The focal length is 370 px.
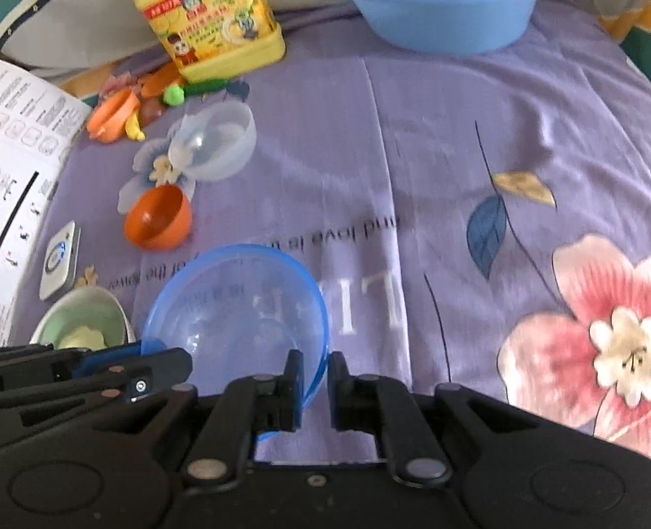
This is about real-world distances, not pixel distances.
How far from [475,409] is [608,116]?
1.099ft

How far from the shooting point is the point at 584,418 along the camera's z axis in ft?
0.537

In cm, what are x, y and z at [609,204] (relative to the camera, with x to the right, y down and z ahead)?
(21.2, -4.5, 21.5)

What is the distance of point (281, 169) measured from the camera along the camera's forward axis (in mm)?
325

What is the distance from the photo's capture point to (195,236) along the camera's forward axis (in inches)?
12.42

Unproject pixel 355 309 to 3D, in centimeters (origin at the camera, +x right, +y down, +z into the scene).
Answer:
(1.9, 2.9, 23.9)

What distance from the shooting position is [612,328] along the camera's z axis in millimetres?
180

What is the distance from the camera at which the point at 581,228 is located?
215 millimetres

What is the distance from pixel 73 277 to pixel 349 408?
1.262ft

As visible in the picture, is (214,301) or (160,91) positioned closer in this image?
(214,301)

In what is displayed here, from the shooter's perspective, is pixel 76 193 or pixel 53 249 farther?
pixel 76 193

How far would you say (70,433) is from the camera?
55 mm

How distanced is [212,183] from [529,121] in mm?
301

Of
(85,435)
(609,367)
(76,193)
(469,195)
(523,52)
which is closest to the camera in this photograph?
(85,435)

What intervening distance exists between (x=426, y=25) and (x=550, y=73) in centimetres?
13.6

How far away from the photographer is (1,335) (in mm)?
371

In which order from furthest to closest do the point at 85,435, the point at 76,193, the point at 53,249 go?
the point at 76,193
the point at 53,249
the point at 85,435

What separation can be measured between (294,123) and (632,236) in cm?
32.0

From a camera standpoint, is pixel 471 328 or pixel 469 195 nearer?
pixel 471 328

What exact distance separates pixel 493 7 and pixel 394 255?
25.7 cm

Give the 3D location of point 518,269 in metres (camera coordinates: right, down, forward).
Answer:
(0.126, 0.003, 0.218)

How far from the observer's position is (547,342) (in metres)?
0.192

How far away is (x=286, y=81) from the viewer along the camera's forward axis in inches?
15.74
